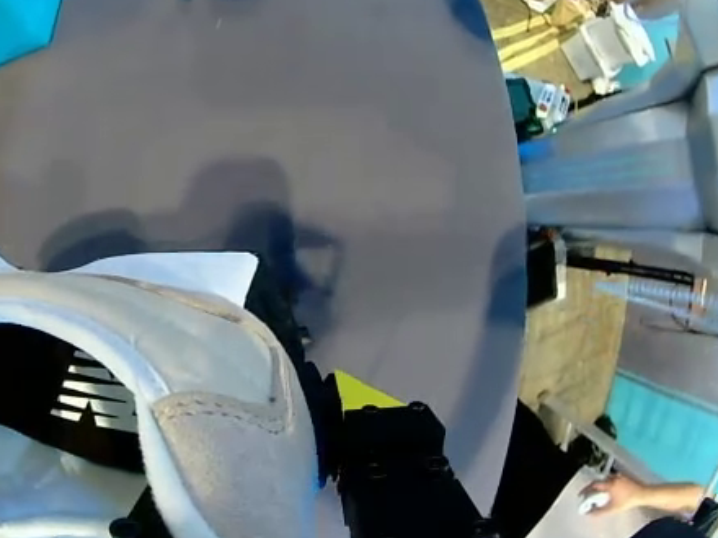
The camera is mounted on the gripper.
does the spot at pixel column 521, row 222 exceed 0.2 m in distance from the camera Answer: Yes.
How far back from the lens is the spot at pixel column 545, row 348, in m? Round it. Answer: I'd estimate 1.54 m.
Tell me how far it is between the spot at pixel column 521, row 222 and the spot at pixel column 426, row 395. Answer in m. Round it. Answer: Around 0.27 m, point to point.
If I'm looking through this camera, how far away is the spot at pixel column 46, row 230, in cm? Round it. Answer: The depth is 28 cm.
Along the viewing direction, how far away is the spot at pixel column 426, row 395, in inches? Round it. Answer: Around 18 in.
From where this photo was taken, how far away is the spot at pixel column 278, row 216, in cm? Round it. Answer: Estimated at 36 cm.
